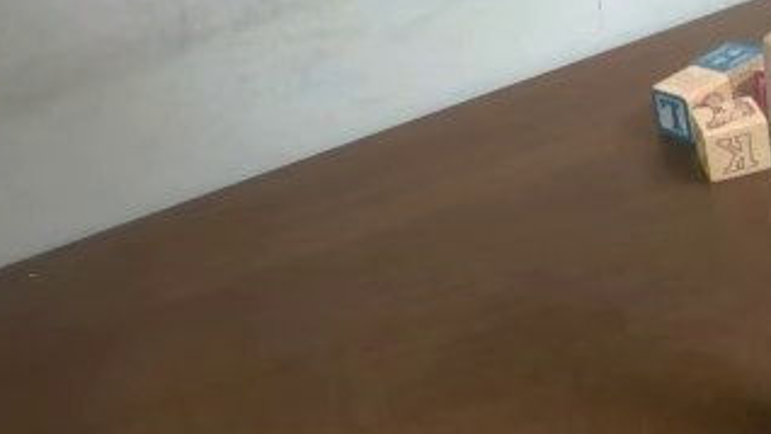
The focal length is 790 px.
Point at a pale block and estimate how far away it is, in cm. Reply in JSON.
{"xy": [728, 122], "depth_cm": 39.4}
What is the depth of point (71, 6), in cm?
59.3
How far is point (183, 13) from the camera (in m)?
0.596
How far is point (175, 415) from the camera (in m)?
0.411
